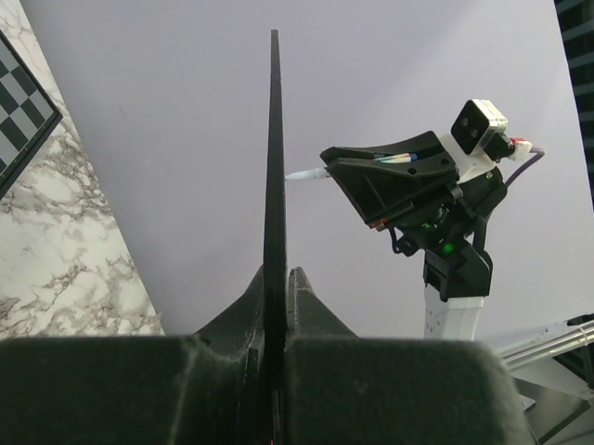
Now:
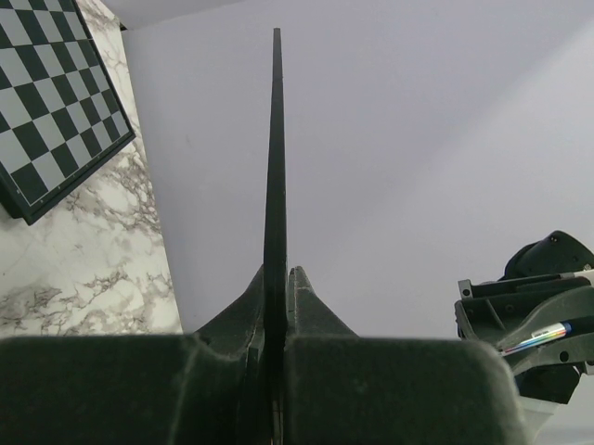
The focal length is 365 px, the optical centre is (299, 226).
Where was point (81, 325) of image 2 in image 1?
[49, 328]
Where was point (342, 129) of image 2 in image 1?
[285, 83]
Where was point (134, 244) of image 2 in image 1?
[86, 232]
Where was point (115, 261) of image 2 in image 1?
[70, 255]
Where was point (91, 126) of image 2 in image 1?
[9, 115]
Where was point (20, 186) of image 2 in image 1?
out of view
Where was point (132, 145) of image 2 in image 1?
[60, 126]
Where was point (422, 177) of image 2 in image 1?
[369, 125]
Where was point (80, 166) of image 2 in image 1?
[8, 163]
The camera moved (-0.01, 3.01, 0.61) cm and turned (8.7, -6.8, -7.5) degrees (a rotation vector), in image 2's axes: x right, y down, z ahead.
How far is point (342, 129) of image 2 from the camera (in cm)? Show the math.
In image 1: (285, 83)
Lens distortion: small
Without the rotation = (285, 83) rotated by (-8.7, 6.8, 7.5) degrees = (343, 145)
Parallax in y = 145 - 129 = 16 px
Pixels from centre = 145 - 226 = -81 px
Depth = (focal length × move down - pixels from centre × move ahead) / parallax = (365 × 3.01 - (-81) × 0.61) / 16 = (1098.65 - (-49.41)) / 16 = 1148.06 / 16 = 71.8 cm
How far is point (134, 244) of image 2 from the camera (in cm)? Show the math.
In image 1: (86, 232)
Lens distortion: small
Without the rotation = (86, 232) rotated by (-8.7, 6.8, 7.5) degrees = (137, 262)
Parallax in y = 262 - 244 = 18 px
Pixels from centre = 262 - 226 = 36 px
Depth = (focal length × move down - pixels from centre × move ahead) / parallax = (365 × 3.01 - 36 × 0.61) / 18 = (1098.65 - 21.96) / 18 = 1076.69 / 18 = 59.8 cm
